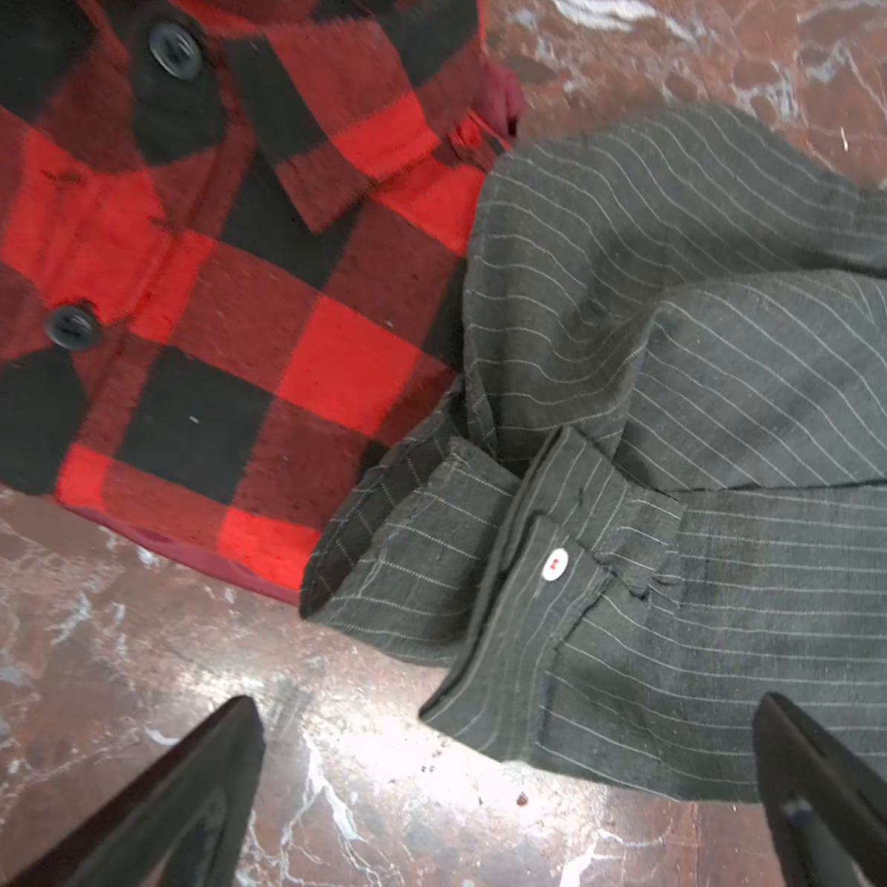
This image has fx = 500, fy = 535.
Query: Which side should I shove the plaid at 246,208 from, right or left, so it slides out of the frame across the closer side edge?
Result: Right.
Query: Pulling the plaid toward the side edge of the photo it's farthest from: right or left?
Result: Right.
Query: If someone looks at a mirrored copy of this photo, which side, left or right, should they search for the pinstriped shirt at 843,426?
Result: Left.
